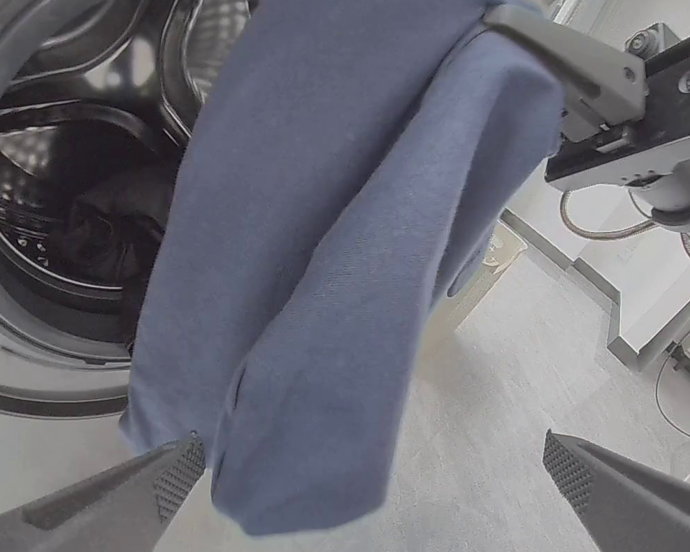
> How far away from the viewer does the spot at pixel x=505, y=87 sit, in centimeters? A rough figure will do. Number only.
11
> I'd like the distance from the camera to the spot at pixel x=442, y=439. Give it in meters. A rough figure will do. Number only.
0.75
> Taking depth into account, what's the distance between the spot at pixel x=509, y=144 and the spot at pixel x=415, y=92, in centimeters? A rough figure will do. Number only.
4
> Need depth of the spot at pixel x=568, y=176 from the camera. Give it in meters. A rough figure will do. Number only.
0.16
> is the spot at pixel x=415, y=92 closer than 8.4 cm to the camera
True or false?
False
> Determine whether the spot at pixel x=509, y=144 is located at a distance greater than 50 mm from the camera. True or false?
True
